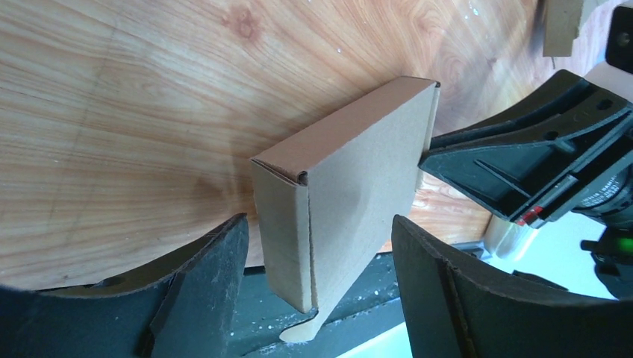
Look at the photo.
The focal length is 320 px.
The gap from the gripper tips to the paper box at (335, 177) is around 2.7 cm.
